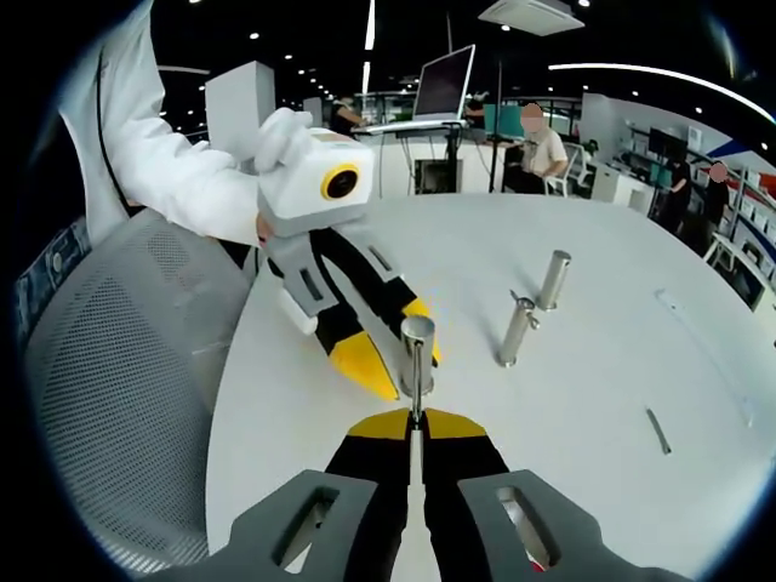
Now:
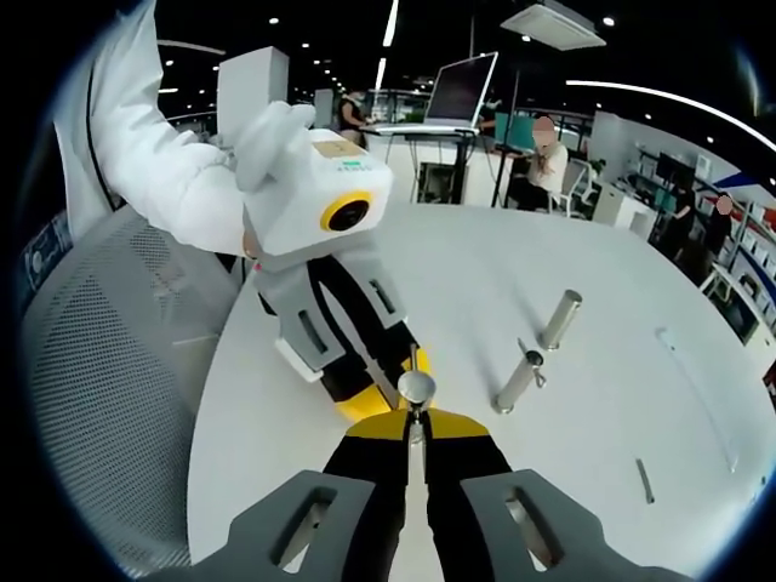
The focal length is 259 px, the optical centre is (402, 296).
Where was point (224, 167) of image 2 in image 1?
[238, 170]
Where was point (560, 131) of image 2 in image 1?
[551, 117]
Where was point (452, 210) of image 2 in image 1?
[447, 198]
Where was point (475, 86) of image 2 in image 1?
[458, 80]
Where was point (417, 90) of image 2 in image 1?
[404, 90]
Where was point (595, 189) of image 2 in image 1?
[590, 171]
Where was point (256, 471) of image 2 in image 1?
[275, 439]
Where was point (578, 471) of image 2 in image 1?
[589, 419]
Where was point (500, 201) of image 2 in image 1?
[496, 191]
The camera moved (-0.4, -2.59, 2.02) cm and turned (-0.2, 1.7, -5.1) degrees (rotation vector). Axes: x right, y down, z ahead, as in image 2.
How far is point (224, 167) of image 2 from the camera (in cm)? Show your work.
In image 1: (238, 170)
Lens distortion: too large to triangulate
Estimated depth ≈ 13.6 cm
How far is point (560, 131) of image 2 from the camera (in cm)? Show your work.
In image 1: (551, 117)
Lens distortion: too large to triangulate
Estimated depth ≈ 371.1 cm
